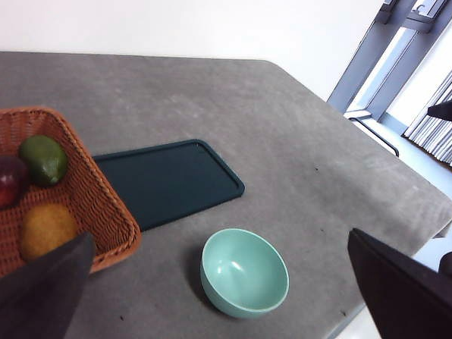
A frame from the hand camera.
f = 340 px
Query: To make more packing room between the gripper and the red apple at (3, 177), which direction should the red apple be pushed, as seen from the camera, right or left?
[A] right
[B] left
Result: [B] left
Query: Scanning this image left to right, as in English, would you reach the red apple after or before the centre?
[A] after
[B] before
Result: [B] before
